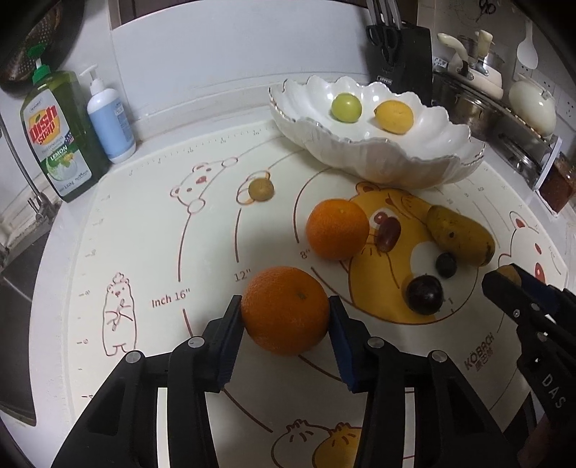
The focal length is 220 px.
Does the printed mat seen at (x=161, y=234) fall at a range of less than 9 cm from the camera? no
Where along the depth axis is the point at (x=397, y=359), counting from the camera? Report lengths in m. 0.062 m
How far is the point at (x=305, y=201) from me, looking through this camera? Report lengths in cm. 20.6 cm
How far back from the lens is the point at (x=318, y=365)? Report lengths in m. 0.122 m
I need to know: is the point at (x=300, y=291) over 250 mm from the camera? no
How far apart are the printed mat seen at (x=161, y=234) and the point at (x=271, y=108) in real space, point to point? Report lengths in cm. 16.7 cm
